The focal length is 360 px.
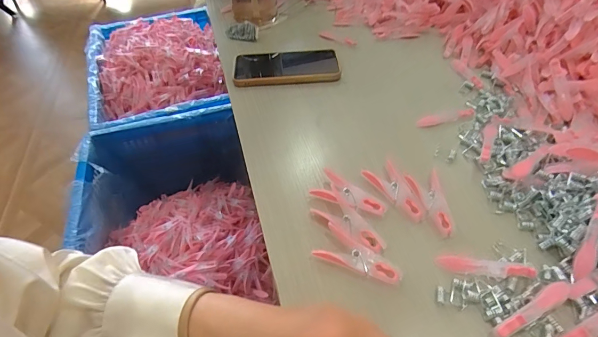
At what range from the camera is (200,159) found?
3.603 ft

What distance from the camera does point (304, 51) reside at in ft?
1.843

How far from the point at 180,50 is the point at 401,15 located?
819 millimetres

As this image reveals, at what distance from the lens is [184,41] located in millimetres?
1271

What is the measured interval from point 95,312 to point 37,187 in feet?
4.989

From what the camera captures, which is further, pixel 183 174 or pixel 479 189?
pixel 183 174

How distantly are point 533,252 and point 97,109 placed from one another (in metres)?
1.111

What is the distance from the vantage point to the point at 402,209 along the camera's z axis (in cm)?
36.2

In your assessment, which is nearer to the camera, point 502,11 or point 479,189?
point 479,189

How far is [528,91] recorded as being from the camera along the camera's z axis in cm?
47.6

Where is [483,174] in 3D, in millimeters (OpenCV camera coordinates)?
(203, 6, 397)

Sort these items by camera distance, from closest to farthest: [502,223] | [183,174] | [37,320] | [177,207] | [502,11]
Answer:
[37,320], [502,223], [502,11], [177,207], [183,174]

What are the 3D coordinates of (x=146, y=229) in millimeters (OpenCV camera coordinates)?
(-370, 148, 877)

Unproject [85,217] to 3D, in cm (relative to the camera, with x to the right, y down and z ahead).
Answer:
(-50.1, 11.4, 84.6)

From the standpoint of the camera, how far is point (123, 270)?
0.317 metres

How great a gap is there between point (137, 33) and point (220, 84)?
39.2 cm

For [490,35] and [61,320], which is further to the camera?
[490,35]

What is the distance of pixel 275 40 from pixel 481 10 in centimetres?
33.8

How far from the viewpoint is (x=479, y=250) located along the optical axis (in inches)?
12.99

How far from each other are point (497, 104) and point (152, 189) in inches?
38.56

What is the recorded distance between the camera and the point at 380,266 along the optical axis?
320 millimetres

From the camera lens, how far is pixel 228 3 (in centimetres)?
69.4

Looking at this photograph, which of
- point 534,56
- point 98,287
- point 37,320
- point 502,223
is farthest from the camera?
point 534,56
